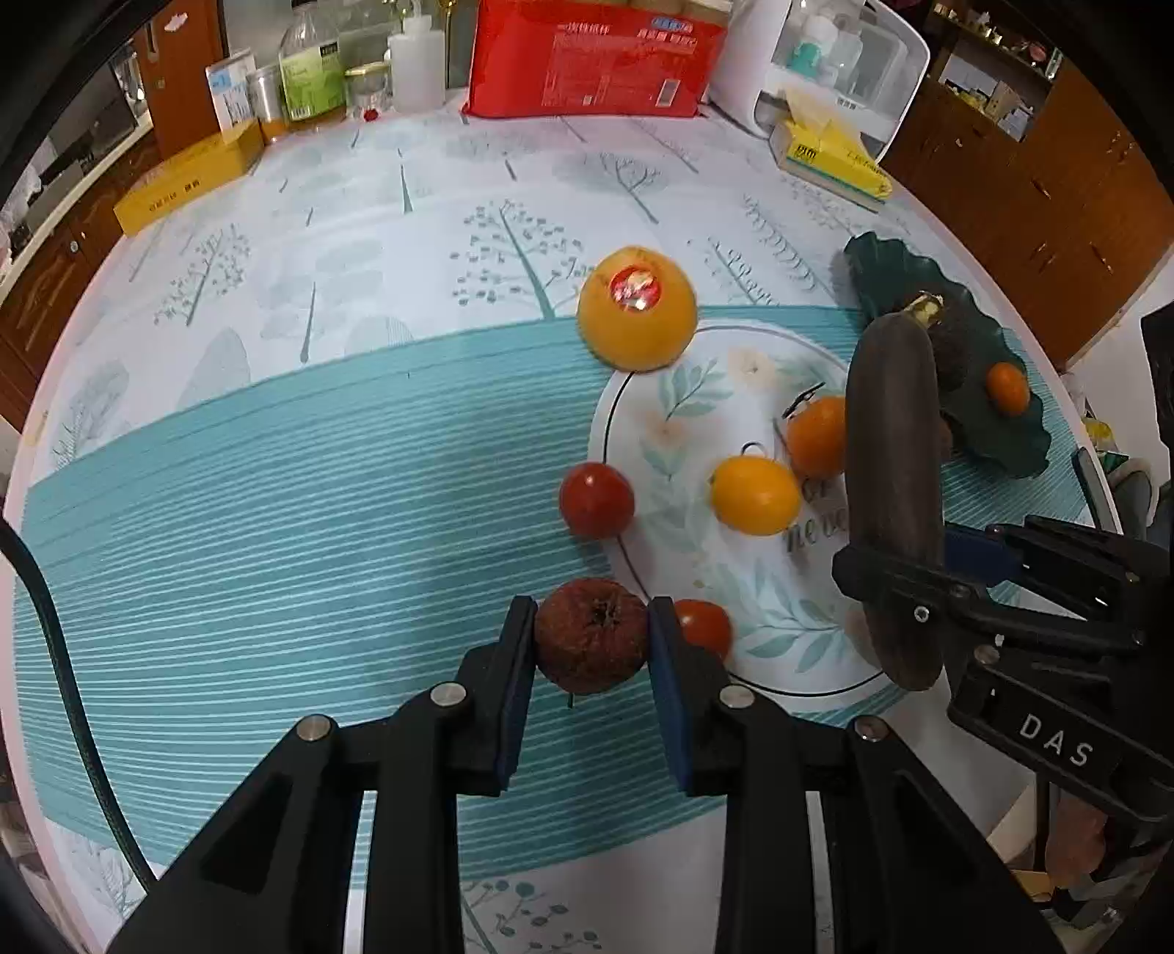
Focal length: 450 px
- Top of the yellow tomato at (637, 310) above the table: 5.2 cm
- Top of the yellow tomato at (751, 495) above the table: 2.8 cm
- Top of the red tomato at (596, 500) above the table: 2.4 cm
